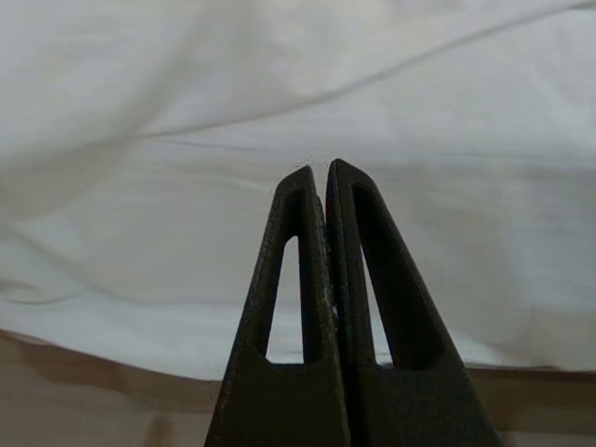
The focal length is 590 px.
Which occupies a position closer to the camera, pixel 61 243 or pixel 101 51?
pixel 101 51

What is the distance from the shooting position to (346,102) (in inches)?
17.25

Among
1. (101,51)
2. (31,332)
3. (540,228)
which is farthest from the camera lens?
(31,332)

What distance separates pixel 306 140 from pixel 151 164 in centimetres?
12.2

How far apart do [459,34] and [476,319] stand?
24.2 cm

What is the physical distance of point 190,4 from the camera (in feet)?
1.27

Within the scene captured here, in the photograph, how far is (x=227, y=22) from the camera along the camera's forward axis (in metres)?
0.40

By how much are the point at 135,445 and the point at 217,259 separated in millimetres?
429

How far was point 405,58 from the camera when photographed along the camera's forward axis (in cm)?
45.1

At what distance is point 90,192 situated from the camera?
18.72 inches

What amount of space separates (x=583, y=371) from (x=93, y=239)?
1.472 feet

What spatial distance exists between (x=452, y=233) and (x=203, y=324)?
0.24 m

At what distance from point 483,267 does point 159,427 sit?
21.48 inches

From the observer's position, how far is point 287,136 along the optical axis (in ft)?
1.43

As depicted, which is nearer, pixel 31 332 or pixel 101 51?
pixel 101 51

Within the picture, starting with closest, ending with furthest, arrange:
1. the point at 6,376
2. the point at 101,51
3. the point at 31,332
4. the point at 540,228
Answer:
the point at 101,51, the point at 540,228, the point at 31,332, the point at 6,376

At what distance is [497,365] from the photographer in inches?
21.55

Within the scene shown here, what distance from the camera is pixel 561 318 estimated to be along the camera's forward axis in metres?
0.51

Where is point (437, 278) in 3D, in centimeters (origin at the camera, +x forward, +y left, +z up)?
(50.8, -11.7, -4.7)

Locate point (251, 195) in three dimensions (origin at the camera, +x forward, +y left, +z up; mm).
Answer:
(466, 37, 22)

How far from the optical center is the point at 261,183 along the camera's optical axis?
45.7 centimetres

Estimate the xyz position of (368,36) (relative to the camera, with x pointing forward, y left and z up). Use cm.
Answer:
(45.3, -5.3, 14.3)

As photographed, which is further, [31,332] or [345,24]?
[31,332]
